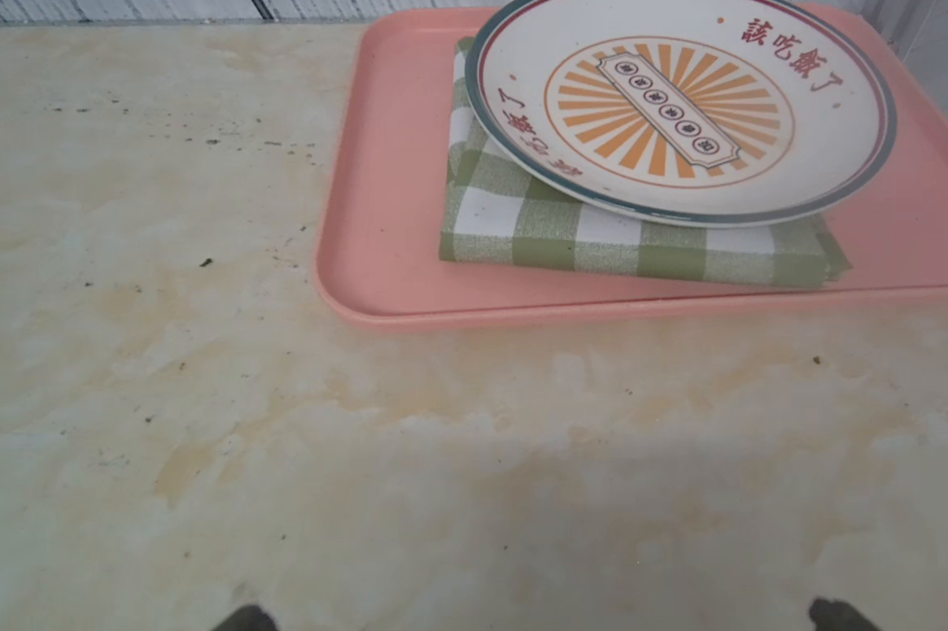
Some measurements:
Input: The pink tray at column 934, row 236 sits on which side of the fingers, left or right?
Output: I'm going with right.
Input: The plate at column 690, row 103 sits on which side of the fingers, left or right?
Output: I'm going with right.
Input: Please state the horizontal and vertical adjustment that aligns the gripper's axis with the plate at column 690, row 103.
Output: You'd move 65 mm to the right and 51 mm up.
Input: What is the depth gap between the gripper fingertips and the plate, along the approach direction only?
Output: The plate is 206 mm ahead.
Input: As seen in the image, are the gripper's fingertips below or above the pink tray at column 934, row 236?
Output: In the image, the gripper's fingertips are below the pink tray at column 934, row 236.
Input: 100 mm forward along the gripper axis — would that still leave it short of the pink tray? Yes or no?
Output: Yes
